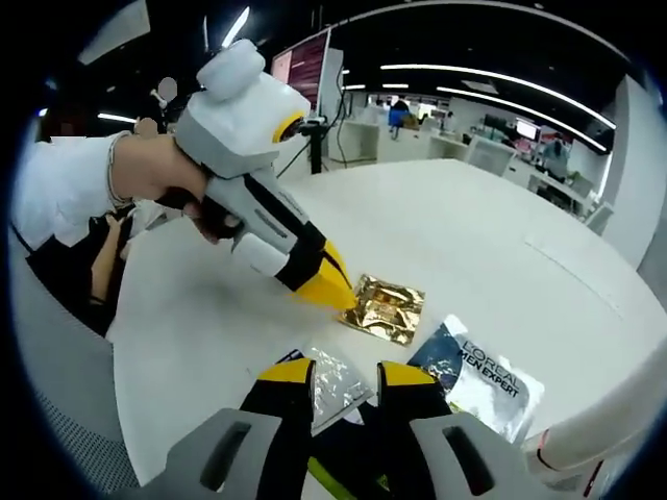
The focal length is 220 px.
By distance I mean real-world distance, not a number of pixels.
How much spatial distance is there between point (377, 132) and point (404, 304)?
3333mm

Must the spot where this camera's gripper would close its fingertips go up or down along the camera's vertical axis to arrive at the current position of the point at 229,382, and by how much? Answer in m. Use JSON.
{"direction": "down", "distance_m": 0.032}

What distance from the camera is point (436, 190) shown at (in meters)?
0.455

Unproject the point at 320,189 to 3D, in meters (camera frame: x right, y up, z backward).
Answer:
(-0.050, 0.139, -0.417)

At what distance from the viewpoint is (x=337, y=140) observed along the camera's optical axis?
3.335 meters

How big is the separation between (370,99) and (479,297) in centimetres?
558.1

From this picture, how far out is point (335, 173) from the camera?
1.687 feet

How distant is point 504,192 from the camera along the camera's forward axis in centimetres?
54.6

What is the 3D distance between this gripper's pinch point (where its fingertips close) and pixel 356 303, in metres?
0.064

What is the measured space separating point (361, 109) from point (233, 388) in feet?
12.413

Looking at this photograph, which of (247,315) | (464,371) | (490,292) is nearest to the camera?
(464,371)

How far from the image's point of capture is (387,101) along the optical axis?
13.541ft

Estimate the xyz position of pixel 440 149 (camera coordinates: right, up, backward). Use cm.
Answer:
(111.6, 130.5, -220.8)

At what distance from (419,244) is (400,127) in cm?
278.4

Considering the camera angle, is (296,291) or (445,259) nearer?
(296,291)

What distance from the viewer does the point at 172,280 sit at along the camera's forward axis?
19.9 cm

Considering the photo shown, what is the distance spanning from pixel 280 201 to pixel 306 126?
1.232 feet

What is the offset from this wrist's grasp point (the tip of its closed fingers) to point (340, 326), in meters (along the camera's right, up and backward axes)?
(-0.016, 0.002, -0.042)

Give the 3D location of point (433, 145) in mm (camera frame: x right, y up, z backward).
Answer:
(1005, 1322, -2162)

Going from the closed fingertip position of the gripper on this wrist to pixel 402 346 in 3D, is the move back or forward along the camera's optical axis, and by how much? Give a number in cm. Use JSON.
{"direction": "forward", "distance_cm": 2.8}

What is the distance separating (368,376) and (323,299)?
63mm

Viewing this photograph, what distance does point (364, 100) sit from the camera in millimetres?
4235

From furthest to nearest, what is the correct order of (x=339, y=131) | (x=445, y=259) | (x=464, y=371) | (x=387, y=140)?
(x=339, y=131) > (x=387, y=140) > (x=445, y=259) > (x=464, y=371)

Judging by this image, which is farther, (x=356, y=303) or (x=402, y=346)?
(x=356, y=303)

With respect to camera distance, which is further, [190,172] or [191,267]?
[191,267]

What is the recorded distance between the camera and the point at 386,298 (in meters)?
0.195

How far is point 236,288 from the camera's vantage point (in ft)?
0.648
